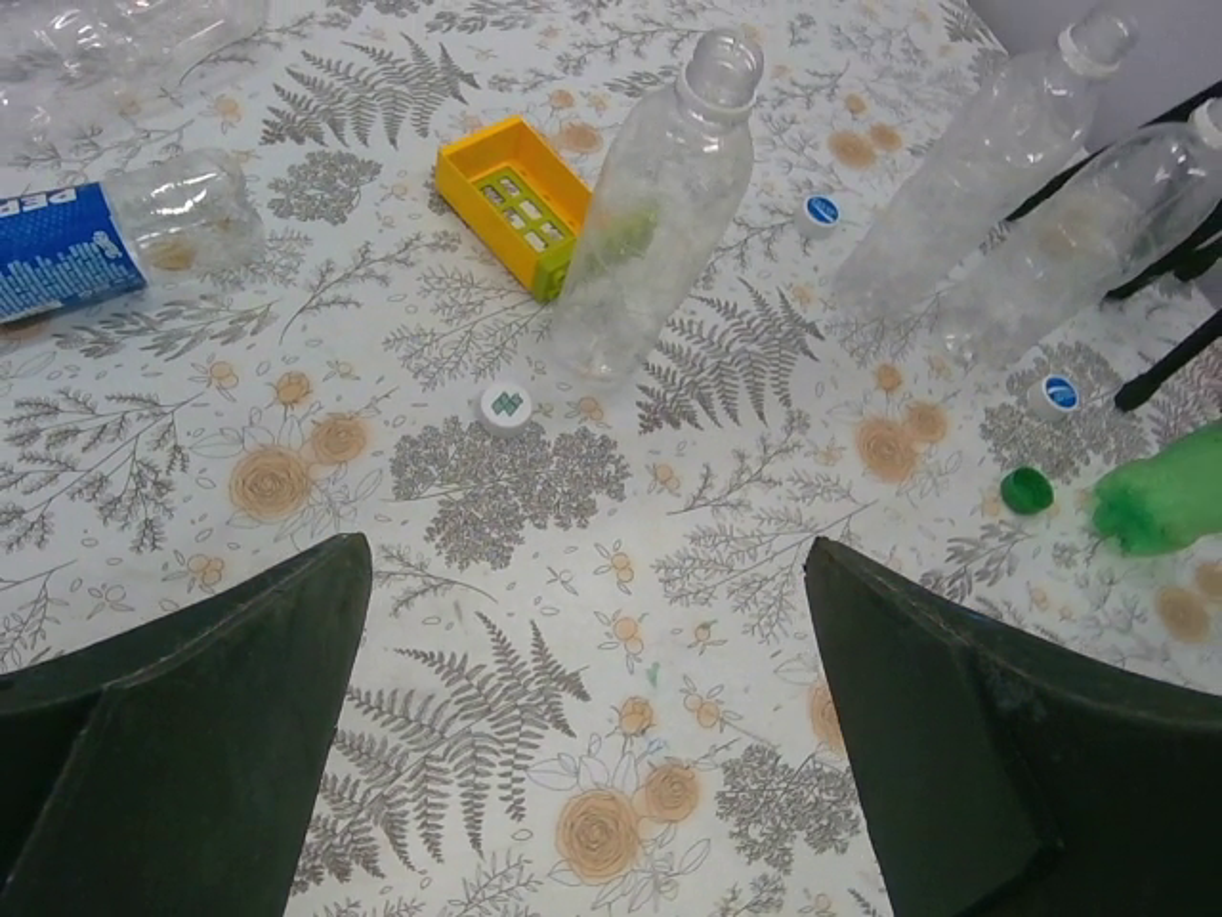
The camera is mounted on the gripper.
Should I tell a person facing the camera to turn to their right from the bottle at x=676, y=170 to find the small green cap at x=1024, y=488? no
In a depth map where nearer surfaces are rendered brighter, which of the small green cap at x=1024, y=488 or the bottle at x=676, y=170 would appear darker? the small green cap
A point further along the ray from the small green cap at x=1024, y=488 past the bottle at x=676, y=170 lies on which side of the bottle at x=676, y=170, right or left? left
If someone claimed the small green cap at x=1024, y=488 is larger than the bottle at x=676, y=170, would they be in error? yes
